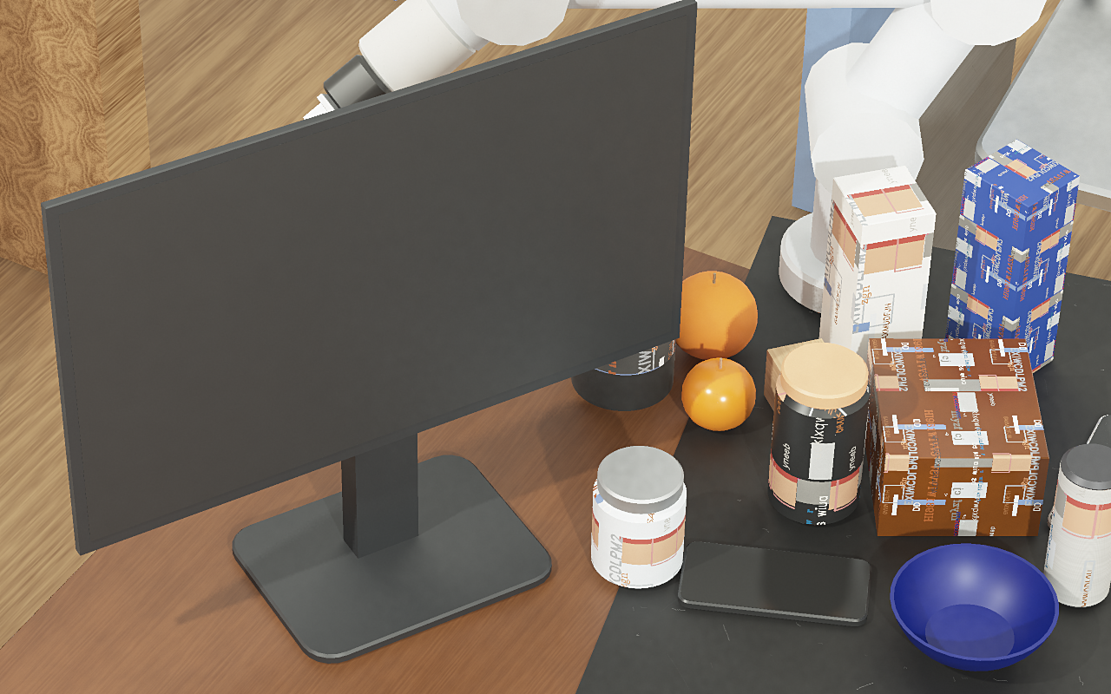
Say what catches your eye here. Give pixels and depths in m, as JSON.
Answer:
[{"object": "phone", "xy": [775, 584], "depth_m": 2.644}, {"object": "jar", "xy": [818, 434], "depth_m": 2.640}]

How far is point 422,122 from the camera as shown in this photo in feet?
7.905

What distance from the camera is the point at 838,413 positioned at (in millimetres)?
2631

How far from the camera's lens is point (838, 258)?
2.778 metres

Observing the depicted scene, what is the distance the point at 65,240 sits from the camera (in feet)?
7.544

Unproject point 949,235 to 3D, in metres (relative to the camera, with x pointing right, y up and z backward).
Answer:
(0.508, 0.144, -4.288)

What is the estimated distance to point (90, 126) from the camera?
4227 mm

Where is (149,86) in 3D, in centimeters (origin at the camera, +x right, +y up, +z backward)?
(-58.3, 37.5, -478.4)

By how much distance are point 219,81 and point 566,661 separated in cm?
234.8

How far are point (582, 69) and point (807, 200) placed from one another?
2128mm

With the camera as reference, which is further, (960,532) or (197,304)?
(960,532)

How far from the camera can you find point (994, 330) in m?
2.815

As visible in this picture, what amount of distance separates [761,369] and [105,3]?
1.521 meters

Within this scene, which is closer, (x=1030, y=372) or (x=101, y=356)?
(x=101, y=356)

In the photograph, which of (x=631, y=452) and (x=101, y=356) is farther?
(x=631, y=452)

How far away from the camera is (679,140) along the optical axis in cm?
255.9

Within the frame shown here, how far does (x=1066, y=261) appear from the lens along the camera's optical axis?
2806 mm

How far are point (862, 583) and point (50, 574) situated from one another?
5.251 ft
